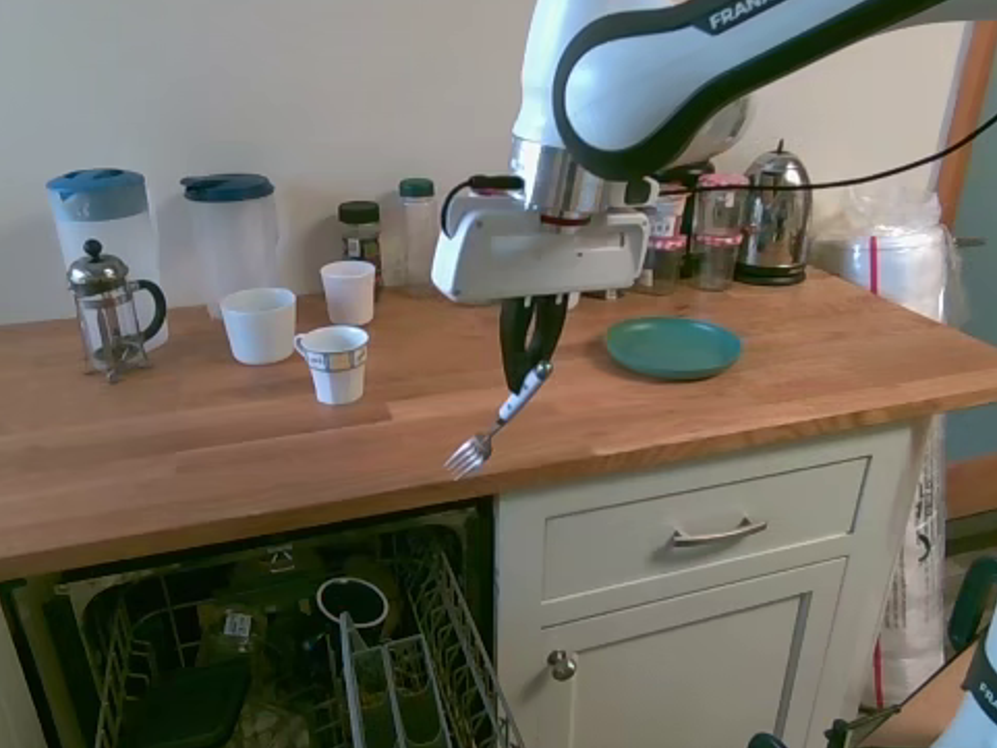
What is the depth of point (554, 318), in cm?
70.9
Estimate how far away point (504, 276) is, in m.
0.653
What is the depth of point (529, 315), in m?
0.693
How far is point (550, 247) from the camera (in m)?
0.668
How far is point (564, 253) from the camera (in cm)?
67.5
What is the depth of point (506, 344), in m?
0.715
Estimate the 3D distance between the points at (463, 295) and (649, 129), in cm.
20.9
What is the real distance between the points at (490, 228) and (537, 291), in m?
0.078
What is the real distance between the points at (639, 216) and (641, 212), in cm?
0.4
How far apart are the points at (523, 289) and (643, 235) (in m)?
0.122
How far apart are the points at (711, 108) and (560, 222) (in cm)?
18.8
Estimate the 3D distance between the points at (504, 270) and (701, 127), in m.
0.205
